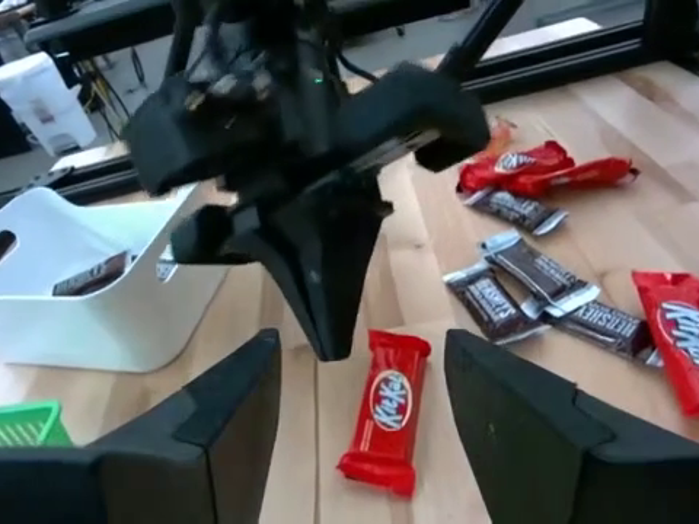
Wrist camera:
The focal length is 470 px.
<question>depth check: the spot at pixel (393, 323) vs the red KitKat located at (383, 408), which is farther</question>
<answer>The spot at pixel (393, 323).</answer>
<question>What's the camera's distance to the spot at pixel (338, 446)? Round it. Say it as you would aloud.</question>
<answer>Ten inches.</answer>
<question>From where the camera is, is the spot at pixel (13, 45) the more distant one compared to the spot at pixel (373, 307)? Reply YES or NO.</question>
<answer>YES.</answer>
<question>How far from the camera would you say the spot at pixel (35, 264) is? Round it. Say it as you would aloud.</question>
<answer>Sixteen inches.</answer>
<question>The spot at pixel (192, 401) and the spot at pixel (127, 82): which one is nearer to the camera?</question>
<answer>The spot at pixel (192, 401).</answer>
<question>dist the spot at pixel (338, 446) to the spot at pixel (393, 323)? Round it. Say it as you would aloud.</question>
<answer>Three inches.</answer>
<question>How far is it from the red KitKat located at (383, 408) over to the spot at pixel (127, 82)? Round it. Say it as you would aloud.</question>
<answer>One hundred seventy-nine inches.</answer>
